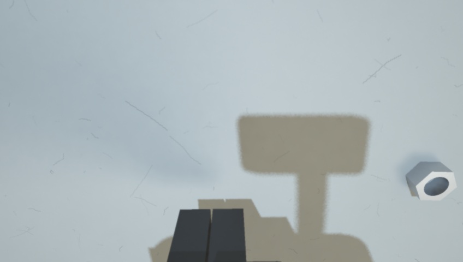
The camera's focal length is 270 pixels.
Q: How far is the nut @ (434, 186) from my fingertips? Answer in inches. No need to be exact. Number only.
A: 4
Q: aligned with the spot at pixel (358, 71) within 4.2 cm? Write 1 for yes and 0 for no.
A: 0
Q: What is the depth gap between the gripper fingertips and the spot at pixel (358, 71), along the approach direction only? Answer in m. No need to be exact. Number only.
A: 0.02
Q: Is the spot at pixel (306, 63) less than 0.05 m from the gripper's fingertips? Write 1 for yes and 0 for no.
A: 0
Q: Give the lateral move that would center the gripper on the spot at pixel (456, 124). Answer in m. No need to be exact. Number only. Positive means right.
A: 0.11
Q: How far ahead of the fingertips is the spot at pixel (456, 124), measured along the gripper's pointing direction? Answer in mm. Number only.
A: 17
